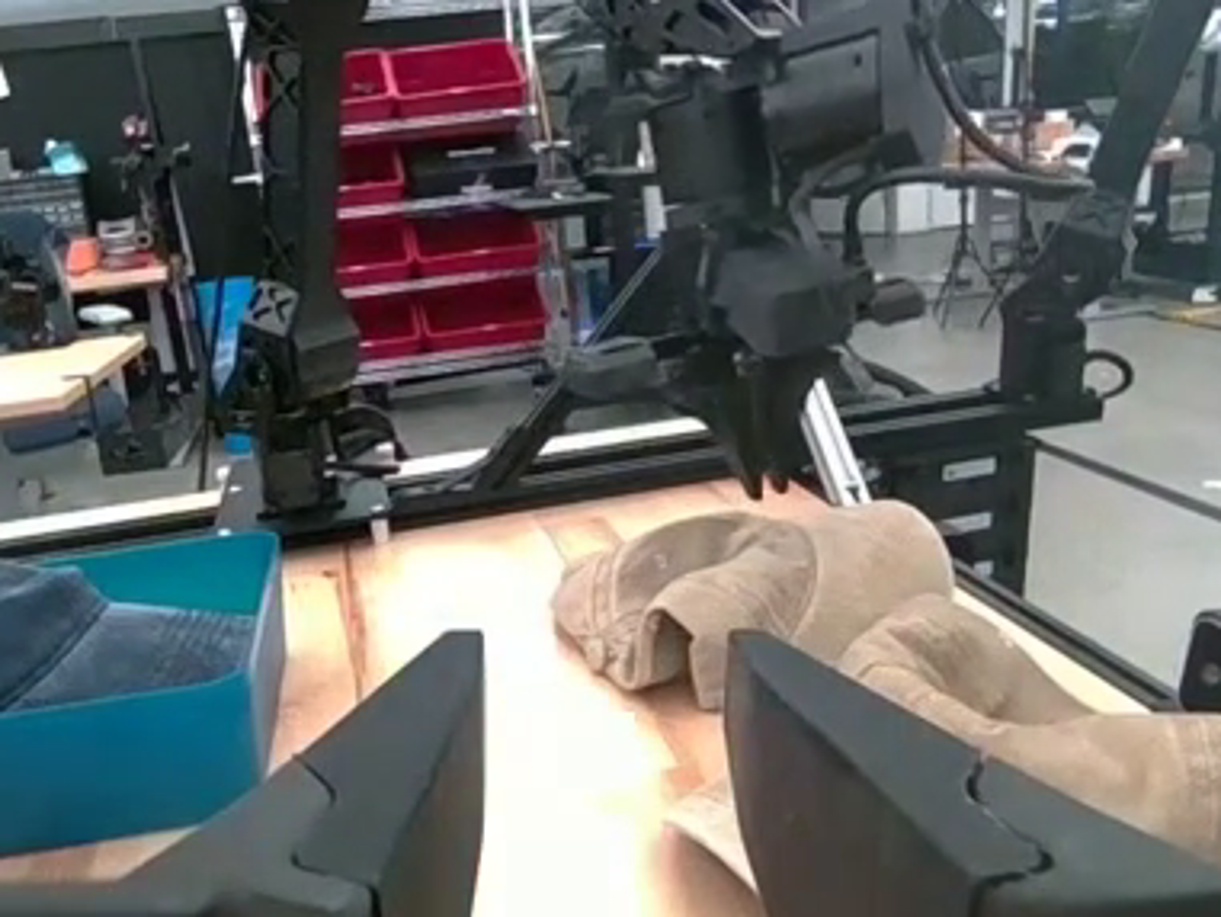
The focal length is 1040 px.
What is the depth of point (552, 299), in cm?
494.7
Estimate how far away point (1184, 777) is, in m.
0.325
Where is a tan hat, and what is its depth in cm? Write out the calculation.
Location: (802, 578)
Edges: (588, 660), (926, 521)
Size in pixels = sqrt((926 - 588)^2 + (660 - 521)^2) = 365 px
Real size ≈ 19.6 cm
Distance from the camera = focal length * real size / size in pixels = 1040 * 19.6 / 365 = 55.8 cm
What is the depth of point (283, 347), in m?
0.701
